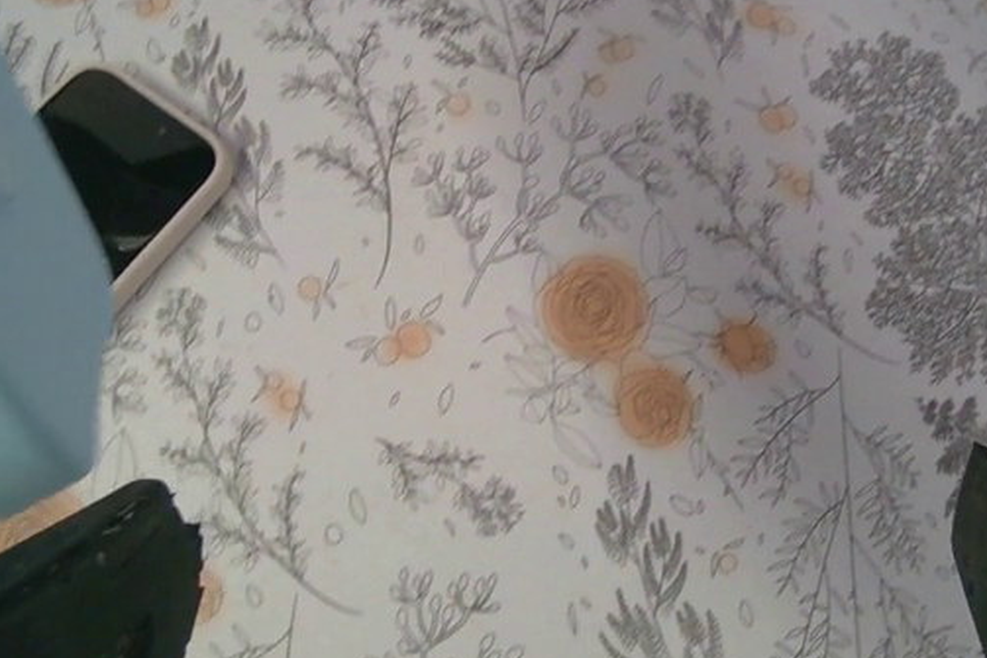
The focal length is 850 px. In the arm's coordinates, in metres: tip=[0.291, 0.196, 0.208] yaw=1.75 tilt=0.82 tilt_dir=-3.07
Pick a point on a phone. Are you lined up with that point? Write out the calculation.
Phone: pixel (148, 164)
Spot straight below the gripper: (541, 539)
Gap right in the picture ~ -0.146 m
Gap up in the picture ~ 0.128 m
Picture right, in the arm's axes = (cos(yaw), sin(yaw)) = (cos(1.75), sin(1.75)) = (-0.178, 0.984)
Picture up, in the arm's axes = (-sin(yaw), cos(yaw)) = (-0.984, -0.178)
Move = gap right * picture right + gap up * picture up = -0.146 * (-0.178, 0.984) + 0.128 * (-0.984, -0.178) = (-0.100, -0.166) m
Goal = tip + move = (0.291, 0.196) + (-0.100, -0.166) = (0.191, 0.030) m
Distance to move = sqrt((-0.100)**2 + (-0.166)**2) = 0.194 m
Lined up (within 0.02 m)? 0.194 >= 0.02, so no
